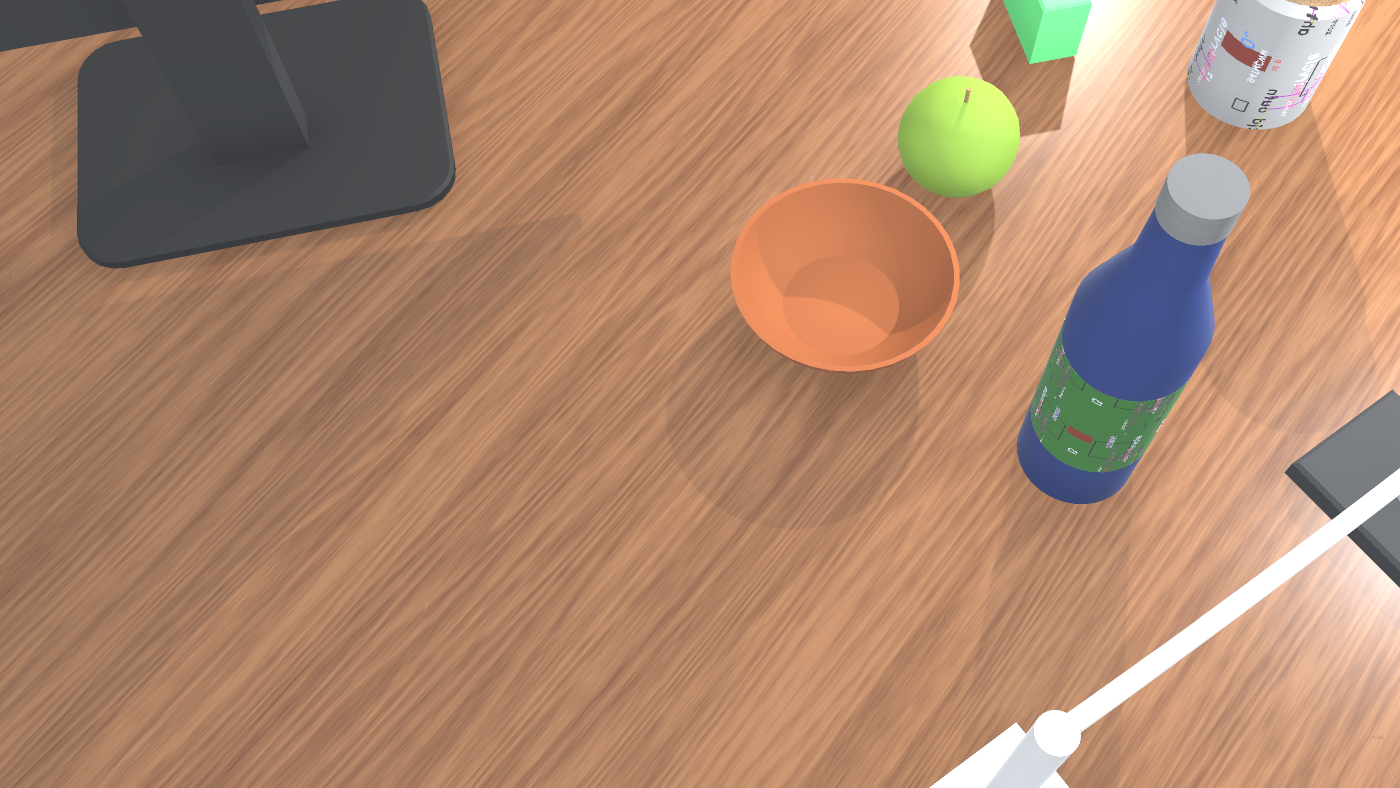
Behind the point at <887, 674>, at a greater camera distance, sits the monitor near <246, 118>, by 0.115 m.
Behind the bottle near <1132, 339>, at a greater camera distance, sits the bowl near <845, 275>, by 0.196 m.
Behind the point at <1121, 342>, at a greater camera distance, sits the point at <687, 350>, by 0.178 m.
The distance from the camera to the point at <1170, 292> is 0.534 m.
Along the camera's viewing axis, the point at <574, 601> is 0.673 m out.
The image puts the point at <1306, 35> at a depth of 0.716 m.
